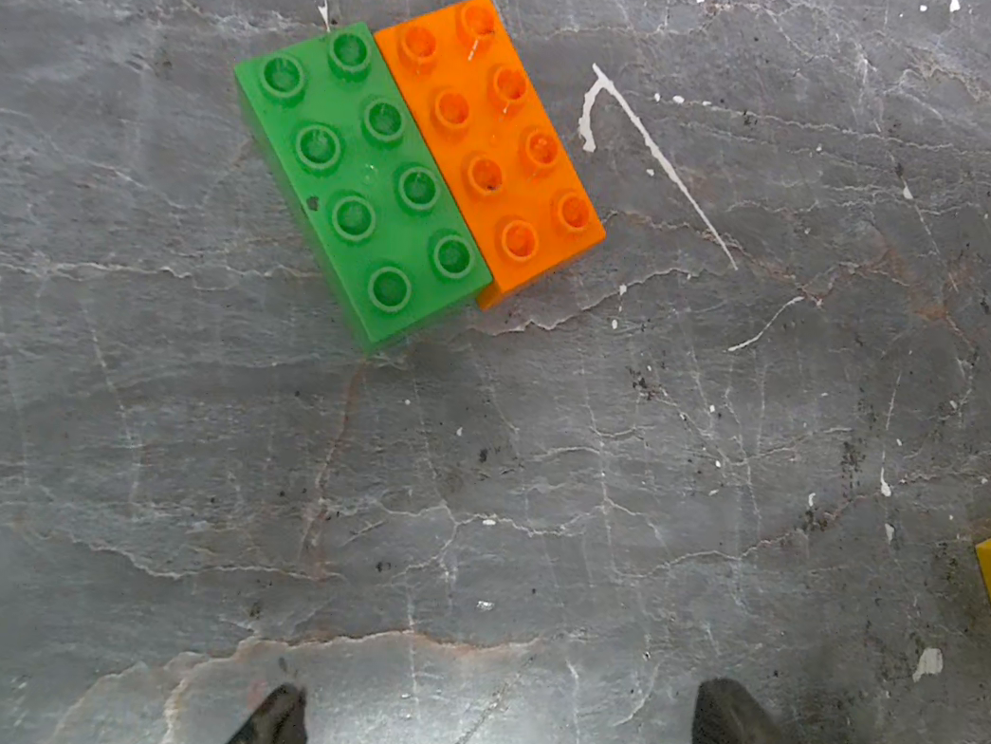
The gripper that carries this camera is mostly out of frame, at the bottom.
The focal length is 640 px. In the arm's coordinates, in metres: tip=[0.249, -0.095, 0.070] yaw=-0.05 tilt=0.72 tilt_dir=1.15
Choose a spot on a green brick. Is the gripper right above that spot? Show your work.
Green brick: at (361, 183)
Spot straight below the gripper: (431, 647)
Gap right in the image ≈ -0.022 m
Gap up in the image ≈ 0.097 m
Image right, in the arm's axes = (cos(yaw), sin(yaw)) = (cos(-0.05), sin(-0.05)) = (0.999, -0.050)
Image up, in the arm's axes = (-sin(yaw), cos(yaw)) = (0.050, 0.999)
Move = gap right · image right + gap up · image up = -0.022 · (0.999, -0.050) + 0.097 · (0.050, 0.999) = (-0.017, 0.098) m
Goal = tip + move = (0.249, -0.095) + (-0.017, 0.098) = (0.232, 0.003) m
Length of the move = √((-0.017)² + 0.098²) = 0.099 m
Lined up (within 0.02 m)? 0.099 ≥ 0.02, so no
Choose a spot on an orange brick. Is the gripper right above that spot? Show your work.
Orange brick: at (495, 144)
Spot straight below the gripper: (431, 647)
Gap right in the image ≈ 0.008 m
Gap up in the image ≈ 0.111 m
Image right, in the arm's axes = (cos(yaw), sin(yaw)) = (cos(-0.05), sin(-0.05)) = (0.999, -0.050)
Image up, in the arm's axes = (-sin(yaw), cos(yaw)) = (0.050, 0.999)
Move = gap right · image right + gap up · image up = 0.008 · (0.999, -0.050) + 0.111 · (0.050, 0.999) = (0.014, 0.110) m
Goal = tip + move = (0.249, -0.095) + (0.014, 0.110) = (0.263, 0.015) m
Length of the move = √(0.014² + 0.110²) = 0.111 m
Lined up (within 0.02 m)? 0.111 ≥ 0.02, so no
